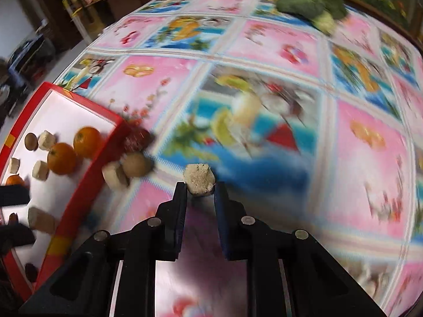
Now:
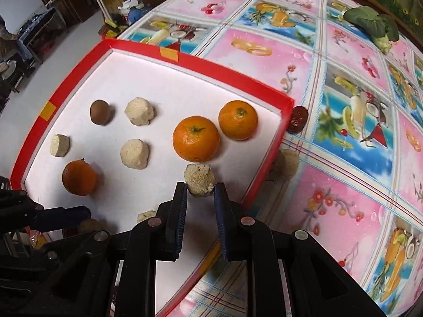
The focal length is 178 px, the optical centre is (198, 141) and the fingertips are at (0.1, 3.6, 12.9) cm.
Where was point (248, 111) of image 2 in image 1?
[85, 135]
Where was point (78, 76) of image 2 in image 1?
[29, 112]
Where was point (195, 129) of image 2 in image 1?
[52, 152]
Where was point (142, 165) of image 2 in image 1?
[42, 178]
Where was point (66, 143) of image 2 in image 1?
[16, 164]
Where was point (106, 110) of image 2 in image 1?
[34, 140]
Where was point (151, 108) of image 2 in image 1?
[51, 137]
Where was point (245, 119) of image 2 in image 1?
[81, 141]
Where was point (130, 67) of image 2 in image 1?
[56, 105]
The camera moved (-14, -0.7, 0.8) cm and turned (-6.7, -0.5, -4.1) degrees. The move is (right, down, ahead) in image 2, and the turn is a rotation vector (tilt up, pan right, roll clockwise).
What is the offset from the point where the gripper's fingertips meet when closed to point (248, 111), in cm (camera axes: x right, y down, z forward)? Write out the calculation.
Match in image 1: (85, 135)
Lens distortion: too large to triangulate
Estimated depth ≈ 13.1 cm
Right of the camera ≈ 3.8 cm
Down from the camera ≈ -2.3 cm
Offset = (right, down, depth) - fingertips = (3.8, -2.3, 13.1) - (0.1, 3.6, 12.9) = (3.7, -5.9, 0.2) cm
If I closed now, would that point be between the fingertips? no
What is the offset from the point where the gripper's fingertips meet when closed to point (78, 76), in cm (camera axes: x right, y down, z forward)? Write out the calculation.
Match in image 1: (29, 112)
Lens distortion: too large to triangulate
Estimated depth ≈ 20.0 cm
Right of the camera ≈ -17.2 cm
Down from the camera ≈ -9.4 cm
Offset = (right, down, depth) - fingertips = (-17.2, -9.4, 20.0) - (0.1, 3.6, 12.9) = (-17.3, -13.0, 7.1) cm
If I closed now, would that point be between the fingertips? no
